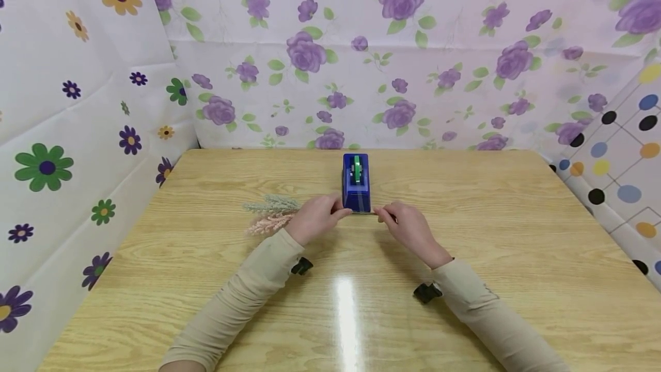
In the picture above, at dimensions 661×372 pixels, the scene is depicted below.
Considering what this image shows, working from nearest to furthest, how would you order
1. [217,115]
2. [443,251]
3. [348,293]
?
[443,251] < [348,293] < [217,115]

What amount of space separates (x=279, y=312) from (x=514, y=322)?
343 millimetres

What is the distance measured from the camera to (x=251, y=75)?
565 mm

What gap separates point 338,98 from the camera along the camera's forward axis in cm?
62.7

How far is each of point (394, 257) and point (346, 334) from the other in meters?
0.173

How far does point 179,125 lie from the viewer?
0.650m

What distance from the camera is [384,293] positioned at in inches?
17.62

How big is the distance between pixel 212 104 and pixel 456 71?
57.8 cm

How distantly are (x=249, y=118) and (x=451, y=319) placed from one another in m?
0.644

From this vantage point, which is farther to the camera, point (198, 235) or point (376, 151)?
point (376, 151)

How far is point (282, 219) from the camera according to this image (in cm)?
45.9

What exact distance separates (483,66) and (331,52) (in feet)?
1.118

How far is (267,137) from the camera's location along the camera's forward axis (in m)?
0.702

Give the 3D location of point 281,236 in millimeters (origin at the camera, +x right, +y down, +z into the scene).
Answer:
(-76, 82, 378)

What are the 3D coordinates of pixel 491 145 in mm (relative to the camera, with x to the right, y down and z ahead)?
(459, -132, 731)

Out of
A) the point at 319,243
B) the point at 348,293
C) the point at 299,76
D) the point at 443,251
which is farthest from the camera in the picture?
the point at 299,76

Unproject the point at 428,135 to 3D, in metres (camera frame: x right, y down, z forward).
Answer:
(0.269, -0.161, 0.707)

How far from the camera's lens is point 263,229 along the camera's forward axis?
17.70 inches

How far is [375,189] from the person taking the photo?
625mm

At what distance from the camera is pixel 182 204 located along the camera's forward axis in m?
0.581

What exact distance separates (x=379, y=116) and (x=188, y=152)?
1.801 ft

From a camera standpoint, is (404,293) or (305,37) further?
(305,37)

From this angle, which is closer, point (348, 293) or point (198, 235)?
point (348, 293)
